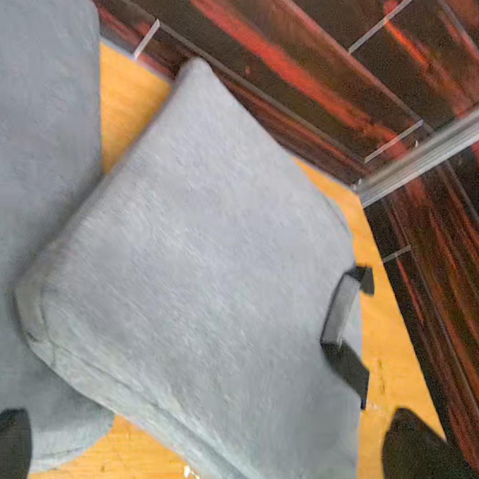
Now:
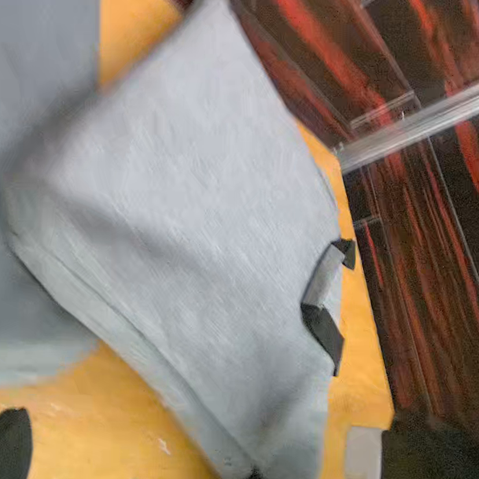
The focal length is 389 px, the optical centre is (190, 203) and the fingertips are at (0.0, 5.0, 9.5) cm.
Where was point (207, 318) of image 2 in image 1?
[220, 376]
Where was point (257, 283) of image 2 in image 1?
[269, 331]
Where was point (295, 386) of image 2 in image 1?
[322, 428]
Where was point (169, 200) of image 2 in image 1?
[168, 270]
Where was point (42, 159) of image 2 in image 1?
[42, 262]
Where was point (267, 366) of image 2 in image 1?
[290, 412]
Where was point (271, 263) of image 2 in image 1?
[282, 308]
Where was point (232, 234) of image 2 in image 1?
[236, 288]
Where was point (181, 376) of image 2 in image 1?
[200, 438]
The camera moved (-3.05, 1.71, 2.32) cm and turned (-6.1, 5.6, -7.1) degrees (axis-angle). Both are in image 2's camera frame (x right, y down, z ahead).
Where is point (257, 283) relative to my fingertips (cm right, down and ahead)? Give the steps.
Same point in image 1: (269, 331)
Lens distortion: small
With the camera's turn undone = (269, 331) rotated by (6.1, -5.6, 7.1) degrees = (215, 291)
Shift in x = 215 − 257 = -42 px
Pixels from centre = 215 − 190 = 25 px
Depth = (focal length × move right − pixels from centre × move ahead) / shift = (389 × (-3.05) − 25 × 2.32) / (-42) = (-1186.45 − 58) / (-42) = -1244.45 / (-42) = 29.6 cm
Right of the camera ≈ 5.1 cm
Down from the camera ≈ 5.7 cm
Offset = (right, down, depth) − fingertips = (5.1, 5.7, 29.6) − (0.0, 5.0, 9.5) = (5.1, 0.7, 20.1) cm
Between the fingers? no
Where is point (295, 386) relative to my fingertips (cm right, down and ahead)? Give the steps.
Same point in image 1: (322, 428)
Lens distortion: small
With the camera's turn undone = (322, 428) rotated by (6.1, -5.6, 7.1) degrees = (251, 382)
Shift in x = 251 − 295 = -44 px
Pixels from centre = 251 − 190 = 61 px
Depth = (focal length × move right − pixels from centre × move ahead) / shift = (389 × (-3.05) − 61 × 2.32) / (-44) = (-1186.45 − 141.52) / (-44) = -1327.97 / (-44) = 30.2 cm
Right of the camera ≈ 8.1 cm
Down from the camera ≈ 13.3 cm
Offset = (right, down, depth) − fingertips = (8.1, 13.3, 30.2) − (0.0, 5.0, 9.5) = (8.1, 8.3, 20.7) cm
Between the fingers? no
